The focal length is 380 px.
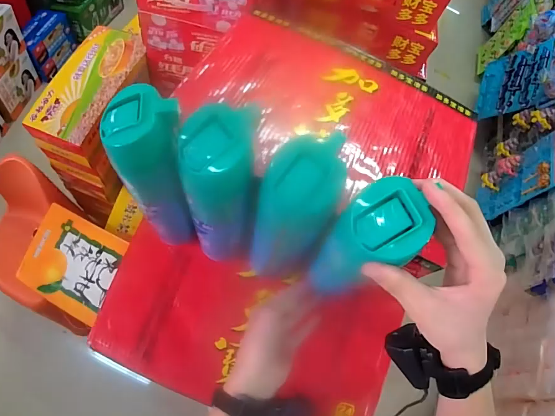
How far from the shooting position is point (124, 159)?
0.970 ft

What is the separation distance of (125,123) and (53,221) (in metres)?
0.678

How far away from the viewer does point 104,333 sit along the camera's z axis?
46.2 centimetres

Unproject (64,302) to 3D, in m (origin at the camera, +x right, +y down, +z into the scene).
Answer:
(-0.478, 0.207, 0.738)

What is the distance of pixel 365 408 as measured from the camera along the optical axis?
18.48 inches

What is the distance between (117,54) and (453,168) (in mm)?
817

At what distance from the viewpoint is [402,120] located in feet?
1.642

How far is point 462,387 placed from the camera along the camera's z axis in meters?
0.267

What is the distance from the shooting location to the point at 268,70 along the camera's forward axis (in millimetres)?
500

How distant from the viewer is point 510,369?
94.7 centimetres

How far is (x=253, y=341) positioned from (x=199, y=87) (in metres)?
0.327

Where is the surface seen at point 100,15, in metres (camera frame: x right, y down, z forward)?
(-1.013, -1.056, 1.768)

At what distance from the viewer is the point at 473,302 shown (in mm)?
235

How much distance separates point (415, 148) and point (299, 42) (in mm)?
229

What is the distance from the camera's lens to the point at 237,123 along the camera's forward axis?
463 millimetres

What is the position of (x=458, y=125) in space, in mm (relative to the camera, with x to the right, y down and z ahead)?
(262, -122, 503)

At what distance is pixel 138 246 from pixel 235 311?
0.532ft
